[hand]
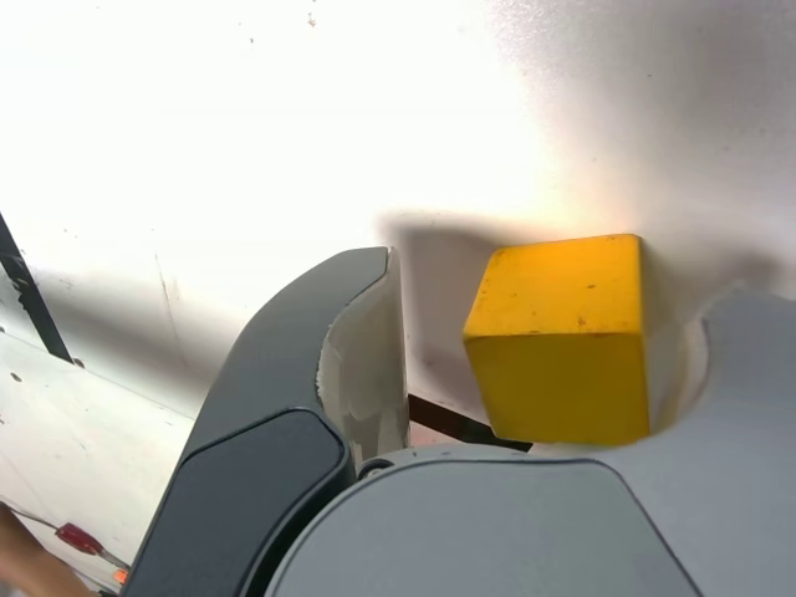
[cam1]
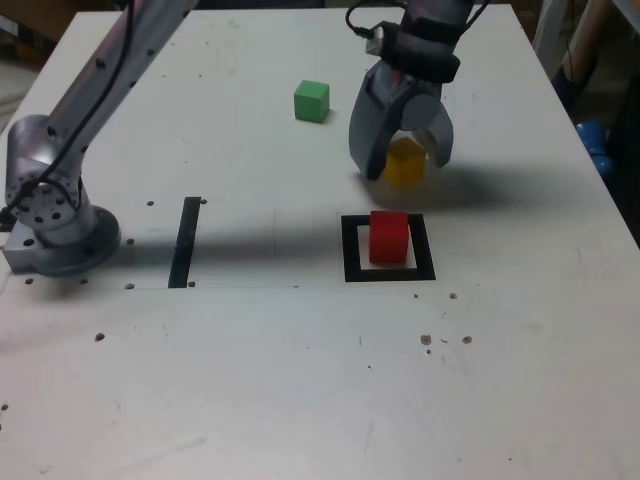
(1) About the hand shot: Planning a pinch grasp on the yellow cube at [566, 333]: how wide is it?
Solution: 3.8 cm.
